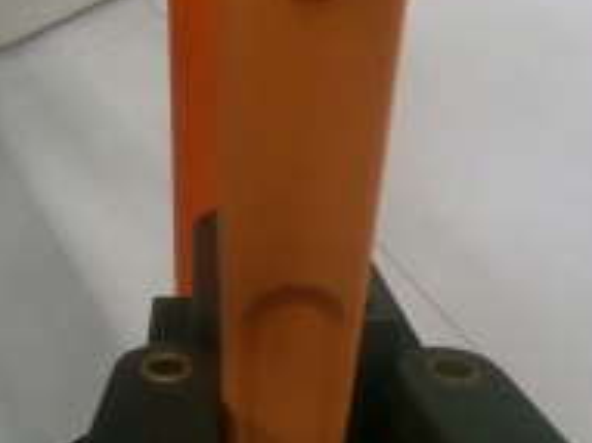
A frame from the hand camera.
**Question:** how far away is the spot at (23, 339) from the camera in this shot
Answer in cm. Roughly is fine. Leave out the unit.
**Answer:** 22

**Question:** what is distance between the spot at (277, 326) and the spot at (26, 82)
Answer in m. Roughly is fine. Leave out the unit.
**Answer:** 0.26

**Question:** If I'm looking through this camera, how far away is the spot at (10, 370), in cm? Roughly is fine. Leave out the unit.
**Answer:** 21

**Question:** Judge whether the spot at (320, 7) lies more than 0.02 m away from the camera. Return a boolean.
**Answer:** True

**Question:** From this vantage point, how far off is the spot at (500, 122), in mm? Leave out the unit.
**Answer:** 266

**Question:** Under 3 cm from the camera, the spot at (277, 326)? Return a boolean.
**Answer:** False

